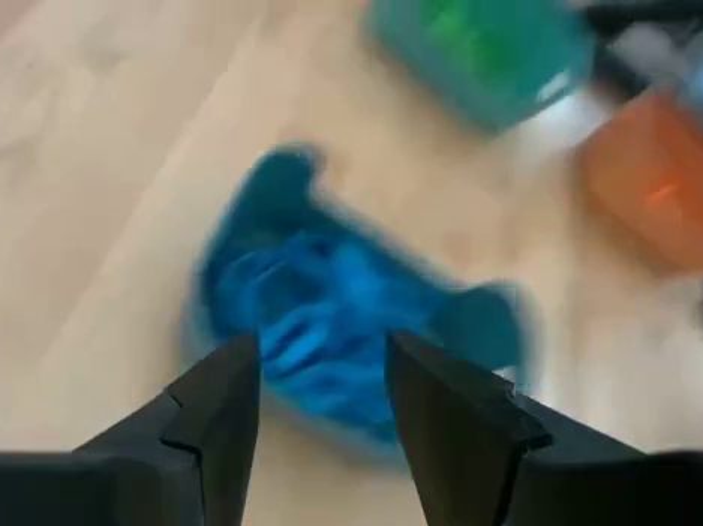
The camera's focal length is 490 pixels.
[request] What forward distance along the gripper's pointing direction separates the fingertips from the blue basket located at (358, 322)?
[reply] 10.1cm
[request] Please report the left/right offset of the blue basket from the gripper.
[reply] 2.5cm to the right
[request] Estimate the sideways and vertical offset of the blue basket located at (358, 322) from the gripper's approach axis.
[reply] 2.5cm to the right; 3.9cm down
